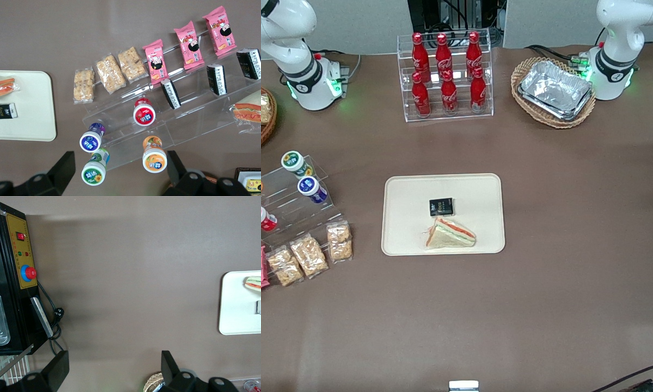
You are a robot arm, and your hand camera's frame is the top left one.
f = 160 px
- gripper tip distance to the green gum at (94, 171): 24.9 centimetres.
